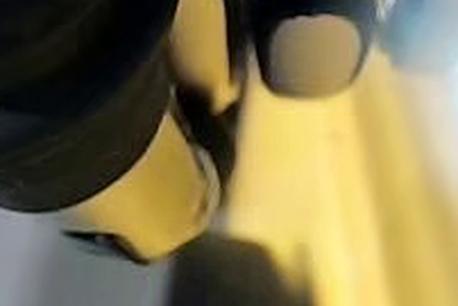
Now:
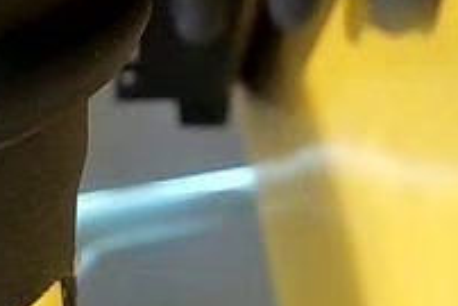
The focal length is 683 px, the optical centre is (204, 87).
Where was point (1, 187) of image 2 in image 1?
on the gripper
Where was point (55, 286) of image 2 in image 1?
on the gripper
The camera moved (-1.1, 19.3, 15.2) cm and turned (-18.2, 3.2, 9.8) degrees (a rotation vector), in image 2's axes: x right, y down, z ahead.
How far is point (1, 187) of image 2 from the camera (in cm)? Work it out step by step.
Match in image 1: it moves with the camera, so can't triangulate
Depth ≈ 7.2 cm
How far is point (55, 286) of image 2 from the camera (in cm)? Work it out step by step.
Match in image 1: it moves with the camera, so can't triangulate
Depth ≈ 8.7 cm
